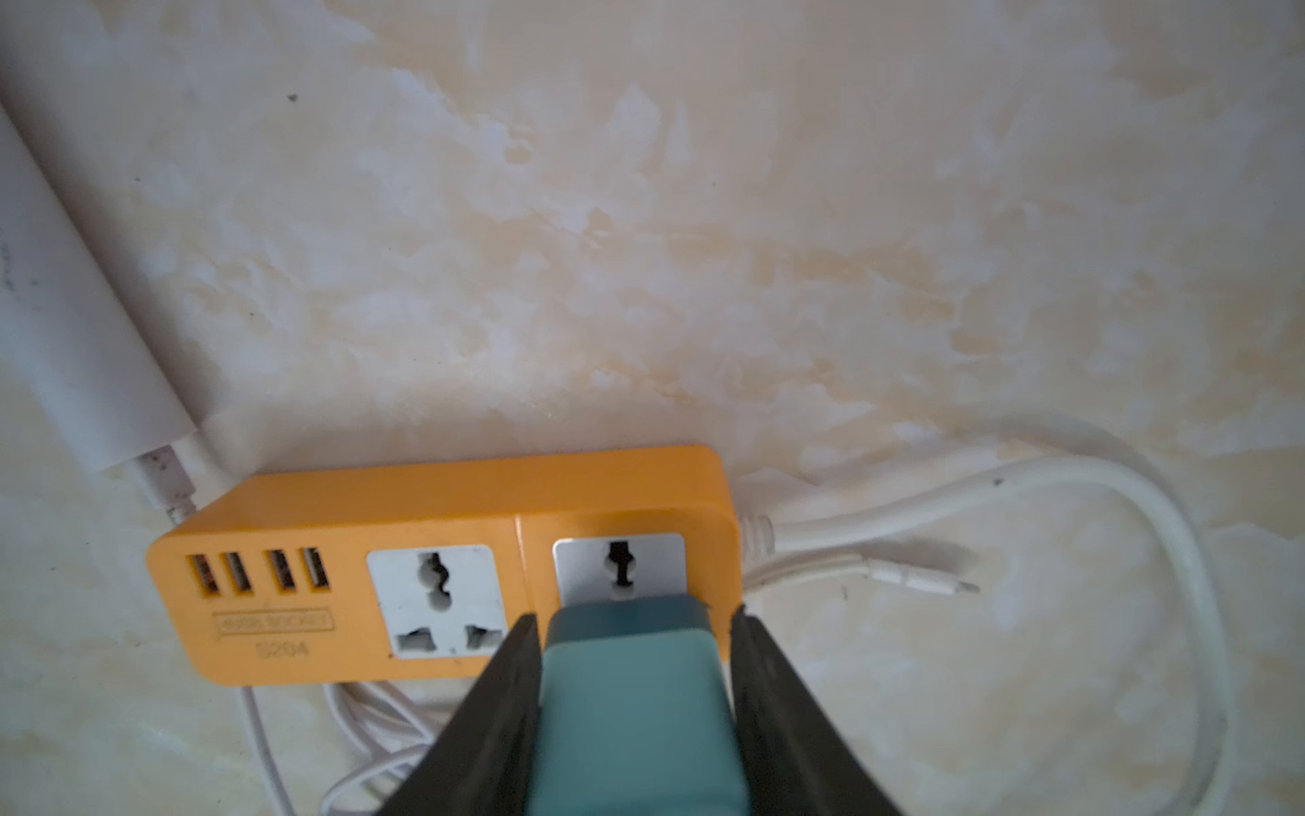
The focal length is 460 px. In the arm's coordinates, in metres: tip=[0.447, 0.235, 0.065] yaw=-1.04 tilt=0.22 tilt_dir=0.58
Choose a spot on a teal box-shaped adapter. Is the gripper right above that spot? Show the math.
Teal box-shaped adapter: pixel (634, 693)
Where the gripper would land: (640, 651)
Offset right in the picture ~ -0.001 m
Offset up in the picture ~ 0.005 m (as if seen from straight overhead; perspective puts the point's pixel below the landing spot)
Picture right, in the arm's axes = (cos(yaw), sin(yaw)) = (cos(-1.04), sin(-1.04)) = (0.506, -0.862)
Picture up, in the arm's axes = (-sin(yaw), cos(yaw)) = (0.862, 0.506)
Move = offset right * picture right + offset up * picture up = -0.001 * (0.506, -0.862) + 0.005 * (0.862, 0.506) = (0.004, 0.003) m
New position = tip + move = (0.447, 0.235) + (0.004, 0.003) = (0.451, 0.238) m
Distance to move = sqrt(0.004**2 + 0.003**2) = 0.005 m
Lined up (within 0.02 m)? 0.005 < 0.02, so yes
